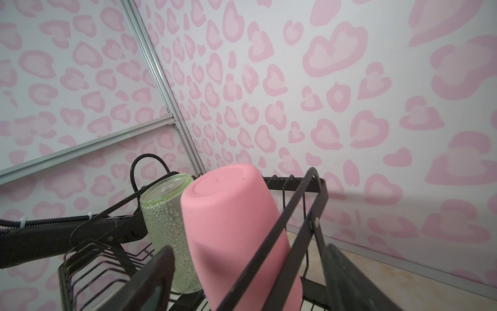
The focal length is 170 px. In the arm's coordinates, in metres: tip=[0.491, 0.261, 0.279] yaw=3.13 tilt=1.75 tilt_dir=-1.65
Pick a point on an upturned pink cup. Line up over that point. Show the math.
Upturned pink cup: at (231, 229)
Going straight down, the gripper lands at: (256, 282)
Error right in the image ≈ -0.004 m
Error up in the image ≈ 0.008 m
Image right, in the arm's axes = (cos(yaw), sin(yaw)) = (cos(3.13), sin(3.13)) = (-1.000, 0.012)
Image up, in the arm's axes = (-sin(yaw), cos(yaw)) = (-0.012, -1.000)
Move = error right · image right + error up · image up = -0.004 · (-1.000, 0.012) + 0.008 · (-0.012, -1.000) = (0.004, -0.008) m
New position = tip + move = (0.491, 0.261) + (0.004, -0.008) = (0.495, 0.253) m
Distance to move = √(0.004² + (-0.008)²) = 0.009 m
Lined up already (within 0.02 m)? 0.009 < 0.02, so yes
